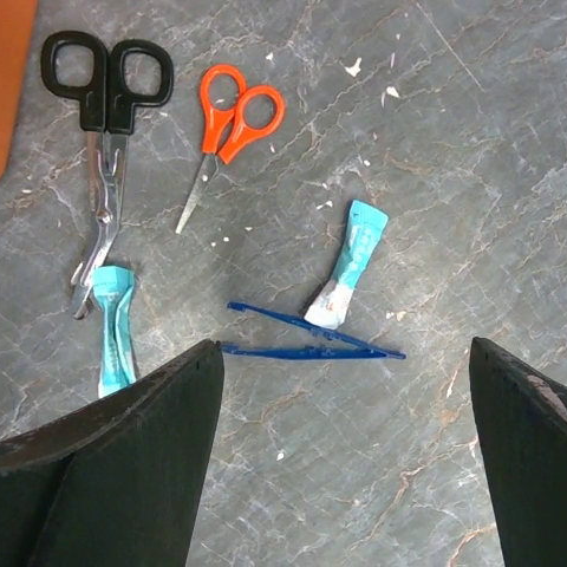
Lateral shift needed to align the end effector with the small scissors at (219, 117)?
Compared with the fingertips, the small scissors at (219, 117) sits off to the side by 66 mm to the left.

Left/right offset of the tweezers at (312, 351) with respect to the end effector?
Centering the tool tip on the tweezers at (312, 351) calls for a sideways translation of 20 mm to the left.

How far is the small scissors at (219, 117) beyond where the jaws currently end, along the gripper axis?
Along the tool axis, the small scissors at (219, 117) sits beyond the tool tip by 159 mm.

